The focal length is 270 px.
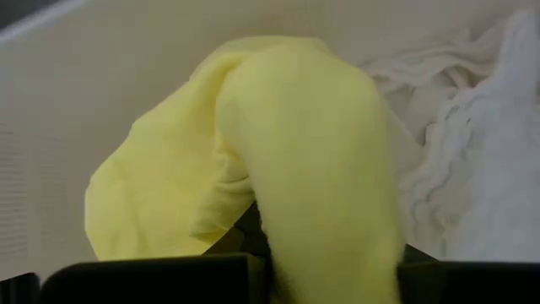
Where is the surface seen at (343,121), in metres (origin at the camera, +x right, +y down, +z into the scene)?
(0.018, -0.009, 0.069)

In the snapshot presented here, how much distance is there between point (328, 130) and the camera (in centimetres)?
6.8

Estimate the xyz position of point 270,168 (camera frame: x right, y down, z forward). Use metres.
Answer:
(0.000, 0.003, 0.068)

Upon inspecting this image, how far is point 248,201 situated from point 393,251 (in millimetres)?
51

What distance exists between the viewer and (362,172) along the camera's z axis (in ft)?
0.222

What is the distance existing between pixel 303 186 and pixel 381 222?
21mm

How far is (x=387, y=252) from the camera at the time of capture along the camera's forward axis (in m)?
0.060

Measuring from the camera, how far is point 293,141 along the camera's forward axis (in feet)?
0.220

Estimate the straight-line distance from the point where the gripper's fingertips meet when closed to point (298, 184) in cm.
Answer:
4.4

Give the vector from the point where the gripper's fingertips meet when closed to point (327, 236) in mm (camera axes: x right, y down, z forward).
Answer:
(3, 1, -44)

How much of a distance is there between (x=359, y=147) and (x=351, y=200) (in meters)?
0.013

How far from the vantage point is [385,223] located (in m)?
0.067

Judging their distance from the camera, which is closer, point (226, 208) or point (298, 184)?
point (298, 184)

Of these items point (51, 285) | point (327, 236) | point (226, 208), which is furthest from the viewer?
point (226, 208)

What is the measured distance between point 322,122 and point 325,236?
0.092ft

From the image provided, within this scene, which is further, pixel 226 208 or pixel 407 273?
pixel 226 208

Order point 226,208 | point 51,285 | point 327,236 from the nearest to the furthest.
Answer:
point 51,285, point 327,236, point 226,208

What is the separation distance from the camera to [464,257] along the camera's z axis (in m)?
0.187

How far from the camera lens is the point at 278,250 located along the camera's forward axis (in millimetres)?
65

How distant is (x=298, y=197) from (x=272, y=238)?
0.48 inches

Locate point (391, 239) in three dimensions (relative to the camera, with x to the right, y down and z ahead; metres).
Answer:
(0.028, 0.020, 0.065)

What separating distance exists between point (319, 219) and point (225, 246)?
0.023 m

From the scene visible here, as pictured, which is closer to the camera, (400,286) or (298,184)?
(400,286)

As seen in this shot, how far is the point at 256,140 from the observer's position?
6.9 cm

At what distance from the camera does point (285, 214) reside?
0.223 ft
